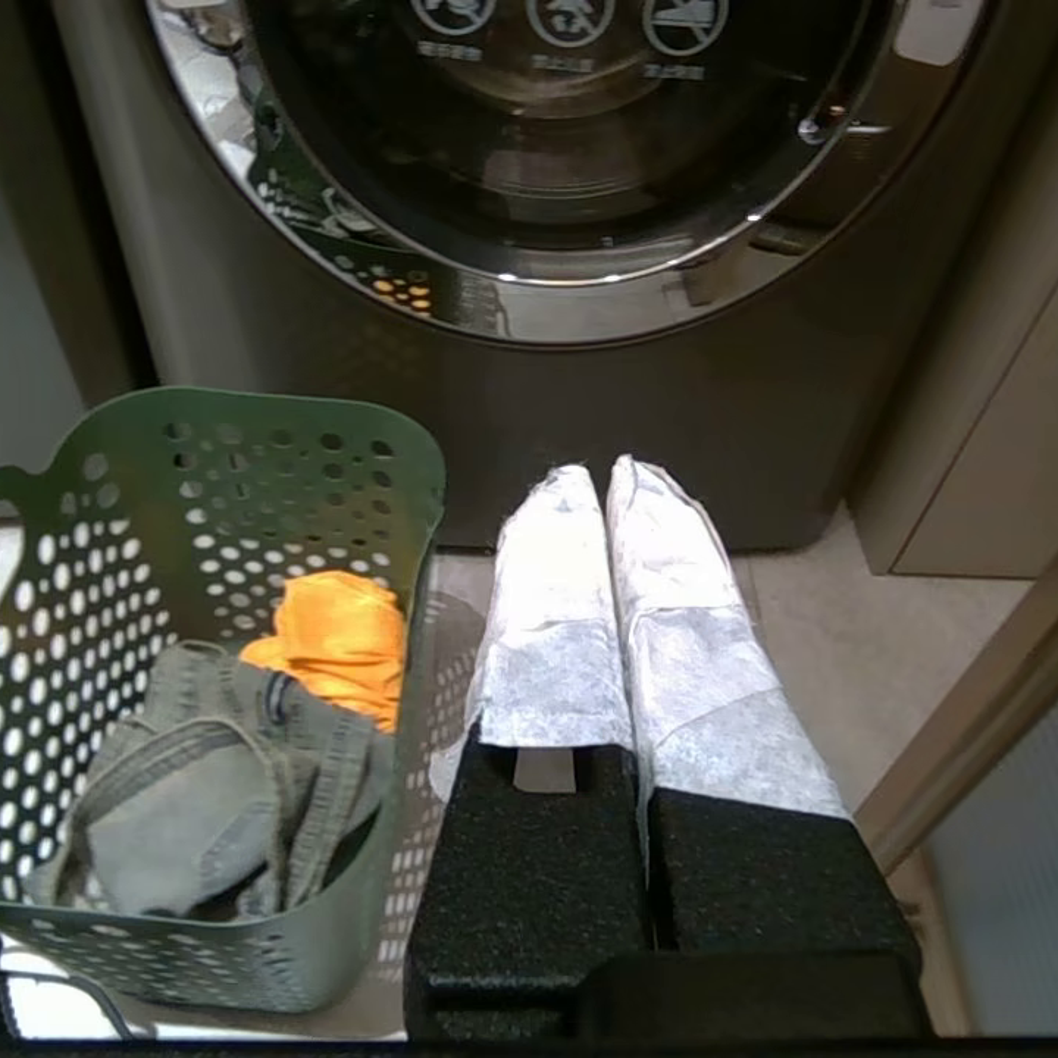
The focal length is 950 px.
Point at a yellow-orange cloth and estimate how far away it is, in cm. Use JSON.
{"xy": [334, 644], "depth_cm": 78.4}
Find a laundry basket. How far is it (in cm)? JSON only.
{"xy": [209, 494], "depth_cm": 77.8}
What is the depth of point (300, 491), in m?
0.806
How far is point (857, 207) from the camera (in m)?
0.699
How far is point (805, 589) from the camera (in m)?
1.014
